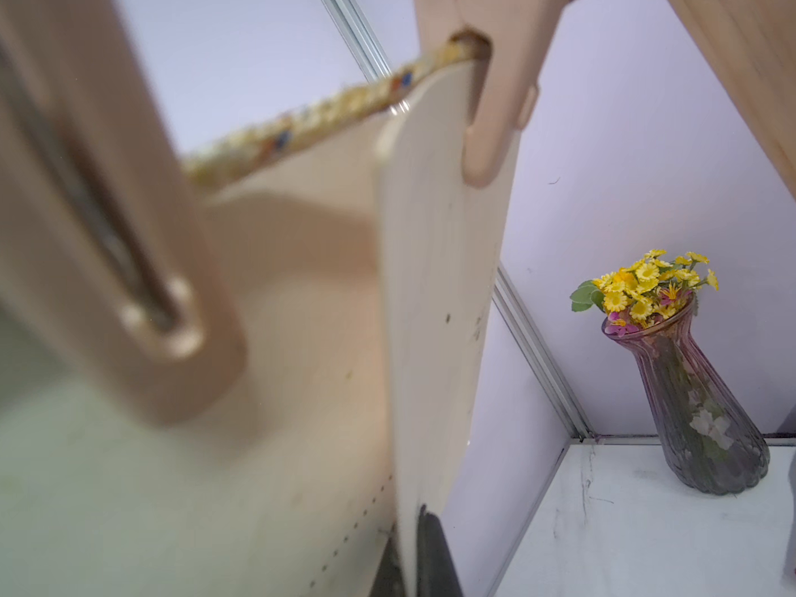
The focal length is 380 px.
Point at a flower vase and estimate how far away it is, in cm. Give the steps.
Location: (714, 444)
Edges: (654, 325), (735, 492)
Size in the image = sqrt((735 - 654)^2 + (492 - 325)^2) = 186 px
Real size: about 20.9 cm
Distance = focal length * real size / size in the image = 380 * 20.9 / 186 = 42.7 cm
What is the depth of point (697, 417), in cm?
42.3
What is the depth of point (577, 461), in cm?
61.4
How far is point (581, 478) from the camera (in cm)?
57.9
